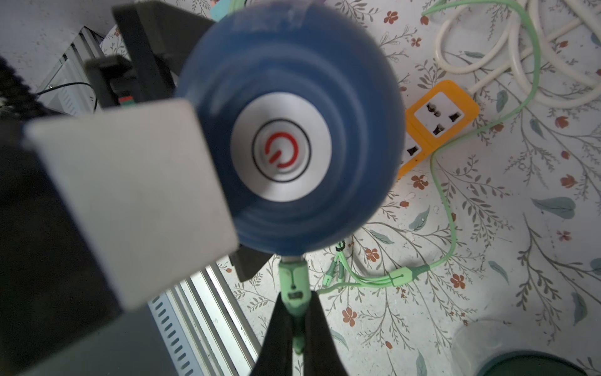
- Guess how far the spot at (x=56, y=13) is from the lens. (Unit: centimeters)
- Roughly 41.1 cm.
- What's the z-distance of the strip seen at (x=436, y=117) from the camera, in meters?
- 0.218 m from the camera.
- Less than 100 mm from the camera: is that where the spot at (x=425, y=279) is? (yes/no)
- No
